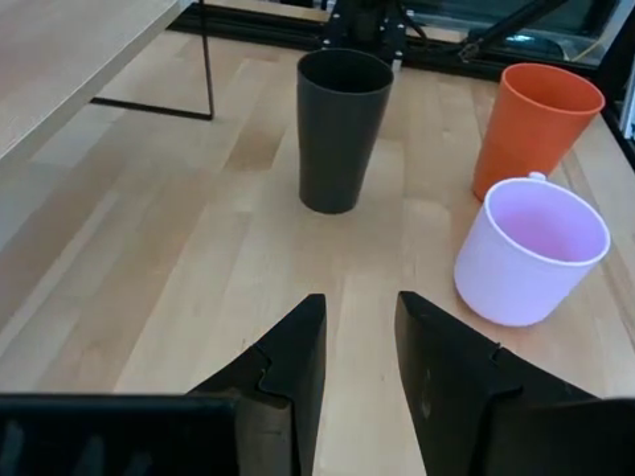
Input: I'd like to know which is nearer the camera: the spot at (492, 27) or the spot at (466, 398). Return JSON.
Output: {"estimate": "spot at (466, 398)"}
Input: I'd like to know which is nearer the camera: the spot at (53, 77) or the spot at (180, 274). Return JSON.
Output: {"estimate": "spot at (53, 77)"}
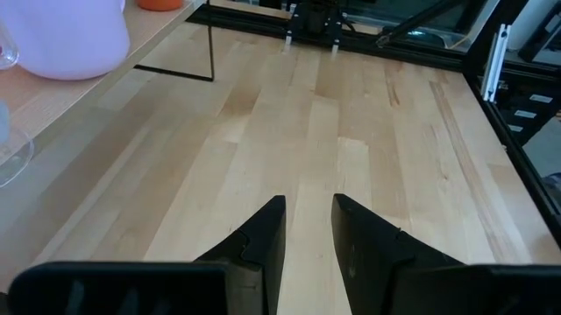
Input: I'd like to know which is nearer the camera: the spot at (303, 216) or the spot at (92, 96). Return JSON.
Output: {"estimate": "spot at (92, 96)"}
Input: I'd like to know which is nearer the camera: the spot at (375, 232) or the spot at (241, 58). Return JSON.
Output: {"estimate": "spot at (375, 232)"}
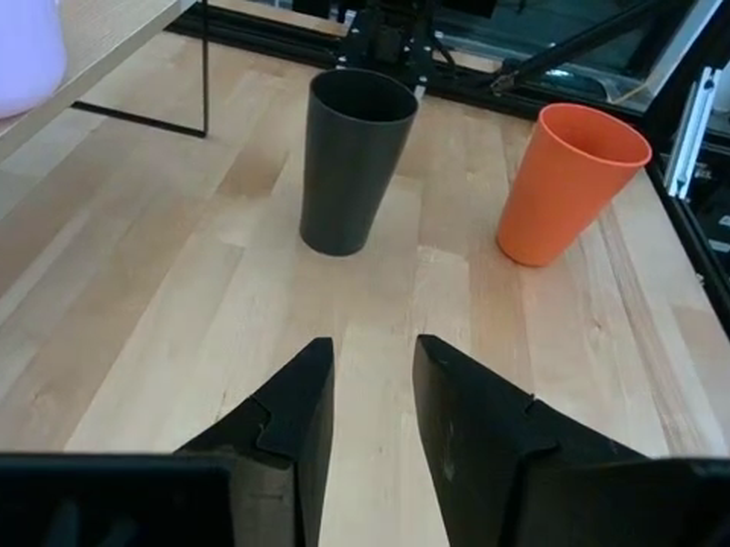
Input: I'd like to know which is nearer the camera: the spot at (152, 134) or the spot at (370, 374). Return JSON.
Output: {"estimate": "spot at (370, 374)"}
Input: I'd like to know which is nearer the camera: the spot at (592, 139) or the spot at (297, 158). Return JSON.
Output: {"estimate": "spot at (592, 139)"}
